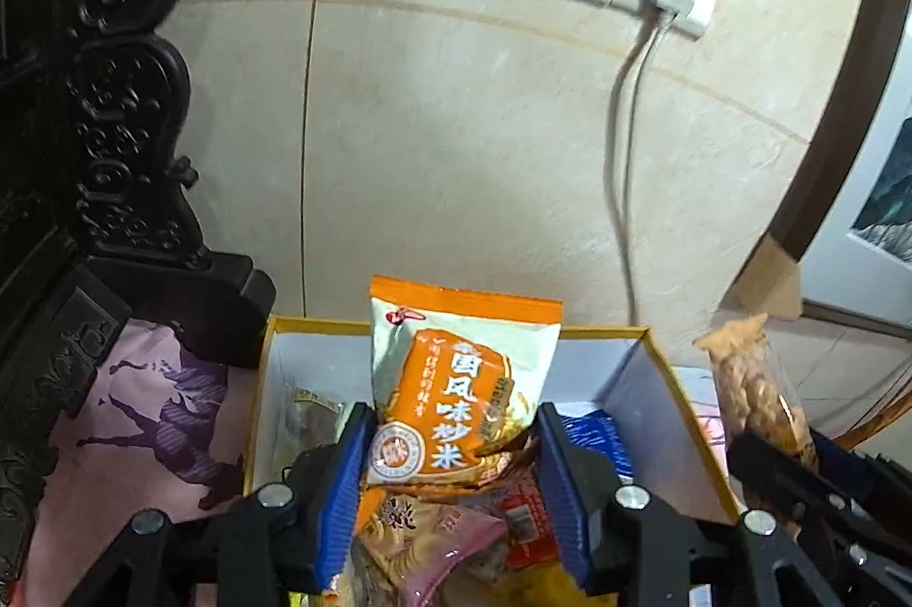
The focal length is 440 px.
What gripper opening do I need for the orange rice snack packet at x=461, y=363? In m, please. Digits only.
0.046
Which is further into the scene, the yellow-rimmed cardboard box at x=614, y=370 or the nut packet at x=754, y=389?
yellow-rimmed cardboard box
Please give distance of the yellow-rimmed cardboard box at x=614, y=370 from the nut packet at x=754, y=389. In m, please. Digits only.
0.282
